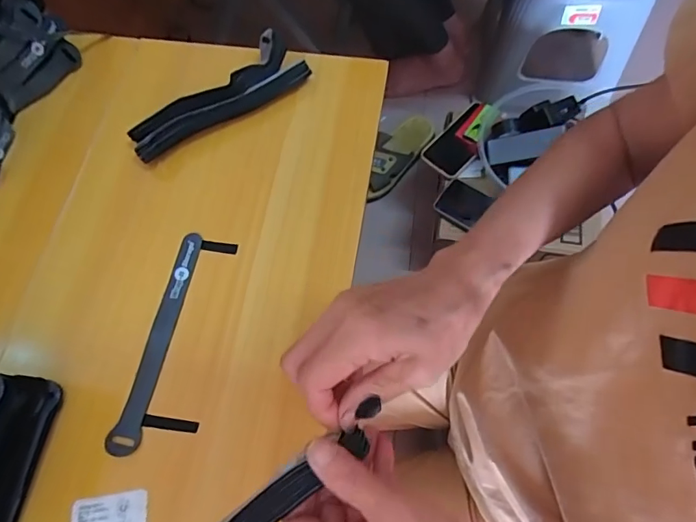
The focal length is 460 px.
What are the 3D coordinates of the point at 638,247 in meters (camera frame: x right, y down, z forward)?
(0.153, -0.007, 0.244)

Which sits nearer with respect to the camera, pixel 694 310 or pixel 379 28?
pixel 694 310

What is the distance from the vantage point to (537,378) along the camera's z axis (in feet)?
0.99

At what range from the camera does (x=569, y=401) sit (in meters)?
0.27

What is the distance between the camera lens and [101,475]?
37.7cm

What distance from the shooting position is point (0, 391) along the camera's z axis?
1.049ft

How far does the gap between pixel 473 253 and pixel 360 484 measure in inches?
5.64

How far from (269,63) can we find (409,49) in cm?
70.7

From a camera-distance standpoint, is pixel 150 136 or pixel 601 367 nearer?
pixel 601 367

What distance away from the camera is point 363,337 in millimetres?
235

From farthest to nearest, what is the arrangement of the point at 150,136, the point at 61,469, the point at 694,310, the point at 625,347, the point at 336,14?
the point at 336,14 > the point at 150,136 > the point at 61,469 > the point at 625,347 > the point at 694,310

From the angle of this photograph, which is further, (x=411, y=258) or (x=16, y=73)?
(x=411, y=258)

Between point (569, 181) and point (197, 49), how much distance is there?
44.3 centimetres

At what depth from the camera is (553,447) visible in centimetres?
29.3

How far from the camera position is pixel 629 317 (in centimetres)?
23.5

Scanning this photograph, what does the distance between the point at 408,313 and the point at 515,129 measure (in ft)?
2.07

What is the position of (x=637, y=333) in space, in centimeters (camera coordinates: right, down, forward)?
(14.3, 3.6, 22.9)

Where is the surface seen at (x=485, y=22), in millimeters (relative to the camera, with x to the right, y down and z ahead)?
(313, -543, 1054)

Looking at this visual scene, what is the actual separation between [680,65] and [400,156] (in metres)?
0.75

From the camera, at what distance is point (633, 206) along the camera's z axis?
26.6 centimetres

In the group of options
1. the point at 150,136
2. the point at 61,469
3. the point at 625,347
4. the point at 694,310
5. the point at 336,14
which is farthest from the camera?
the point at 336,14

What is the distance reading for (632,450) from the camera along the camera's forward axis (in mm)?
227

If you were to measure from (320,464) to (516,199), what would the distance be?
208 mm
